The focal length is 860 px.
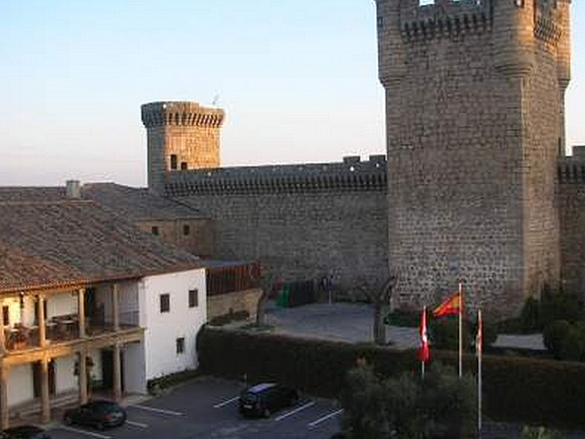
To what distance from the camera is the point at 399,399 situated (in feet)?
86.1

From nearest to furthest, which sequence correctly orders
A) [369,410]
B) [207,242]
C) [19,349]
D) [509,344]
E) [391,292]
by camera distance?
[369,410], [19,349], [509,344], [391,292], [207,242]

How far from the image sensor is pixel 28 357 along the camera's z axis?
3192cm

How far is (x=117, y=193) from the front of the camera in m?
58.4

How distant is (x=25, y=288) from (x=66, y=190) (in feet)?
67.7

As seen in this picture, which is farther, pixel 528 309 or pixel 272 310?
pixel 272 310

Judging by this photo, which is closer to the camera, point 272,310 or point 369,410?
point 369,410

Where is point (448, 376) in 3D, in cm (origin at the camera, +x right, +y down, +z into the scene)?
(481, 484, 2670)

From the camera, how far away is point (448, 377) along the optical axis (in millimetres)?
26586

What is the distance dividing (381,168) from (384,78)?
7.52 m

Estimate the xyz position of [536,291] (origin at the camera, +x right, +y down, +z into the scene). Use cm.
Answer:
(1172, 348, 4169)

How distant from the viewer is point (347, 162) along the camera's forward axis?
51.3m

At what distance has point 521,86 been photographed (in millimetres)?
40211

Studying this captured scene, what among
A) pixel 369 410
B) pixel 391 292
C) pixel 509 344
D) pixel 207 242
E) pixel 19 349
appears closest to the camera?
pixel 369 410

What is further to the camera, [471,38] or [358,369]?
[471,38]

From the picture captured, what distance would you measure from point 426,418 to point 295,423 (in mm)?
6566

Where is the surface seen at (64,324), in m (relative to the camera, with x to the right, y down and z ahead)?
(-9.06, 4.17, 34.30)

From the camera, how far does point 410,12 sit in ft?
139

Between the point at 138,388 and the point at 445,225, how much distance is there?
652 inches

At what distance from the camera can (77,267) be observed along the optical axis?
114ft

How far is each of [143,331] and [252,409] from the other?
6865mm

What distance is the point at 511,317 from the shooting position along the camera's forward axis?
40.6 metres

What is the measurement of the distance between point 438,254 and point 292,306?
12.0 meters
